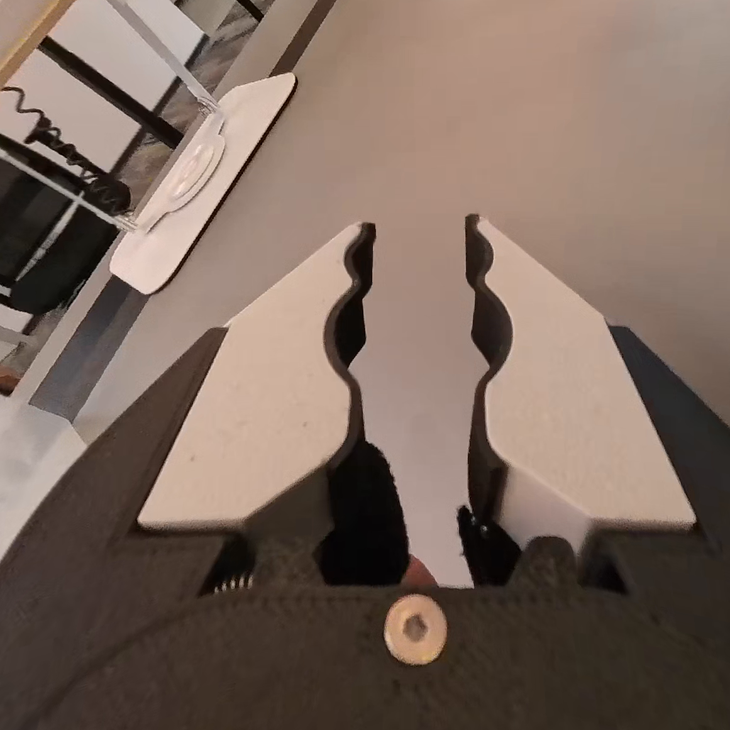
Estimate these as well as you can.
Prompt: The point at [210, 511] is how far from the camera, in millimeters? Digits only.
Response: 70

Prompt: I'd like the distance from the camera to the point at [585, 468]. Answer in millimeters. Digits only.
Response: 69

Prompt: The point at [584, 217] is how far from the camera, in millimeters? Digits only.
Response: 172

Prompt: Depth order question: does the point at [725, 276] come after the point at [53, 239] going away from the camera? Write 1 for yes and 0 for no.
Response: 0

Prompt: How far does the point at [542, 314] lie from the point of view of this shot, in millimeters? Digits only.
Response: 93

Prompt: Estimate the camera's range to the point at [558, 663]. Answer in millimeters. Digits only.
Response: 51

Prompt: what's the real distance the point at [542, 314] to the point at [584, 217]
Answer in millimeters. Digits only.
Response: 102

